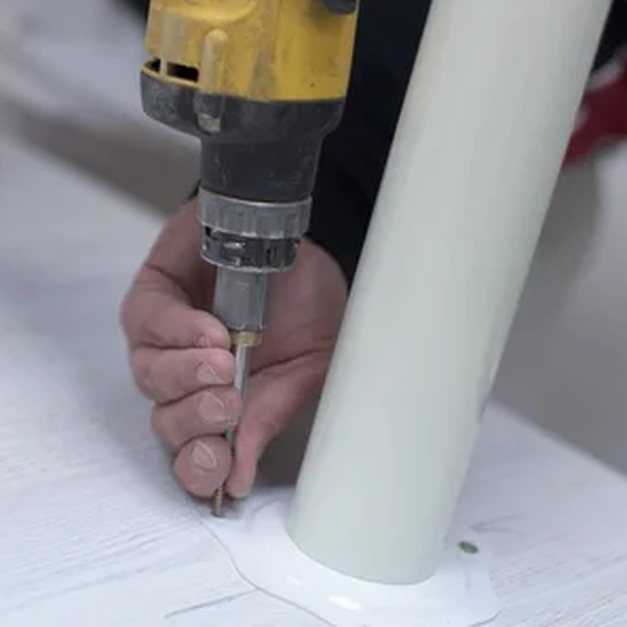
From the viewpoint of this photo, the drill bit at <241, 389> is 84.6 centimetres away.
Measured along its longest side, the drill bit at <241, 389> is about 7.5 centimetres.
